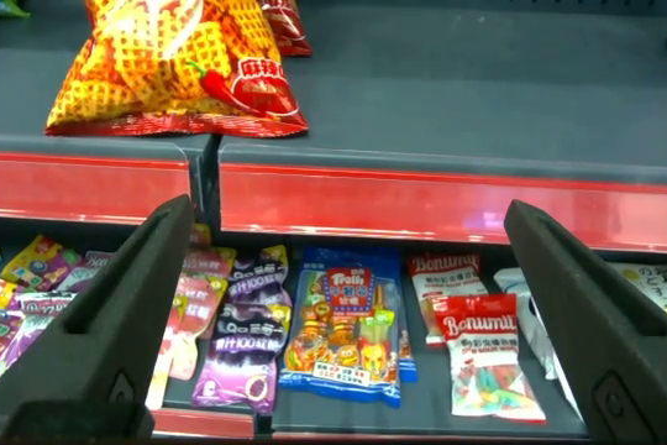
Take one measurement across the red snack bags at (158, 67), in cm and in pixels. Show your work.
Actual size ≈ 10.6 cm
Edge pixels: (69, 67), (281, 69)
Size in the image = √((281 − 69)² + (69 − 67)²) = 212 px
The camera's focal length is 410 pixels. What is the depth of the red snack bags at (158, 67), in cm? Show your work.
Depth = focal length × actual size / size in the image = 410 × 10.6 / 212 = 20.5 cm
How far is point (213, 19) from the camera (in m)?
0.194
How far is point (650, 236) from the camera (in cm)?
20.6
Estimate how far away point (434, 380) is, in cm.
49.2
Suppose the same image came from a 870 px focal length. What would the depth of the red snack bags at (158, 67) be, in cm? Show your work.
Depth = focal length × actual size / size in the image = 870 × 10.6 / 212 = 43.5 cm
